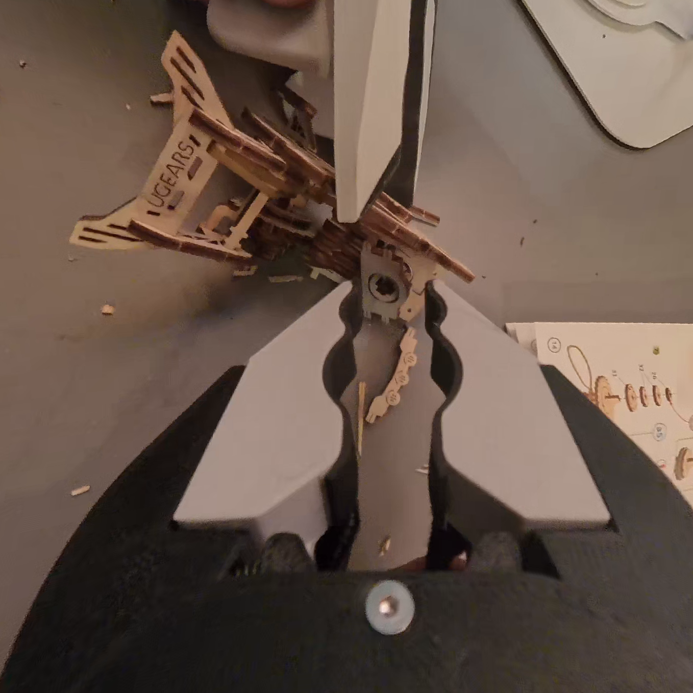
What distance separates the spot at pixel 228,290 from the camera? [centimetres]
15.9 cm
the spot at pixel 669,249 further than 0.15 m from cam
Yes
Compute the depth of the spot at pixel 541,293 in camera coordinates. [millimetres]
186 mm
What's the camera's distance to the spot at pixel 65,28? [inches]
6.5 in
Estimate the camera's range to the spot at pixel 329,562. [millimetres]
149 mm
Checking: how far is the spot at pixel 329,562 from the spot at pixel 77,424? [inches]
3.7 in
